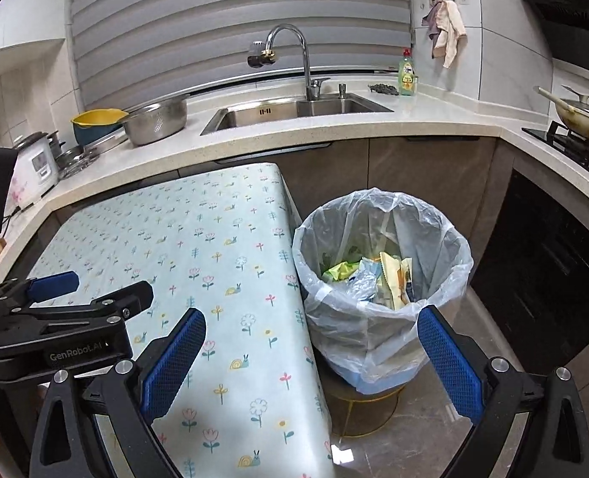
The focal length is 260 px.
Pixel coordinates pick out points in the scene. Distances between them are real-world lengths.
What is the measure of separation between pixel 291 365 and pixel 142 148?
31.15 inches

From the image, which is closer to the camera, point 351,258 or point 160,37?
point 351,258

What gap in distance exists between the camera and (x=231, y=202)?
0.477 metres

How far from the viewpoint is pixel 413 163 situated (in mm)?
702

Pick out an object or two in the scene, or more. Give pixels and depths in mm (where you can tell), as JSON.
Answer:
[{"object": "clear plastic bag", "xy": [445, 249]}, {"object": "dish soap bottle", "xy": [408, 73], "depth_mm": 887}, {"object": "pan", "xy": [585, 120]}, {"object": "tablecloth", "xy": [208, 249], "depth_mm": 376}]

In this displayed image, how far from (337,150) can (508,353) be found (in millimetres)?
1042

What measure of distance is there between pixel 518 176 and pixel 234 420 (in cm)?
97.3

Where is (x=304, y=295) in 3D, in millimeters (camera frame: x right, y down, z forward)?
(12, 68, 312)

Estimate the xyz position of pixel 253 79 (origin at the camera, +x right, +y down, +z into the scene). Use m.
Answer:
(-0.195, -0.716, 1.017)

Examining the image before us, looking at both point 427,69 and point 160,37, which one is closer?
point 160,37

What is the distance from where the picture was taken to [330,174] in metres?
0.691

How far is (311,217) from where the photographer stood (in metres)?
0.395

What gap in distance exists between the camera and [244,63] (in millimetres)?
961

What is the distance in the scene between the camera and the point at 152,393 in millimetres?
63

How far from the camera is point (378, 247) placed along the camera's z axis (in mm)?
493

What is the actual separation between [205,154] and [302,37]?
2.045 ft

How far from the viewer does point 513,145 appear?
1.960 ft

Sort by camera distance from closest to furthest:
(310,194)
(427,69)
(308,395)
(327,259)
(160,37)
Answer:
(308,395), (327,259), (310,194), (160,37), (427,69)
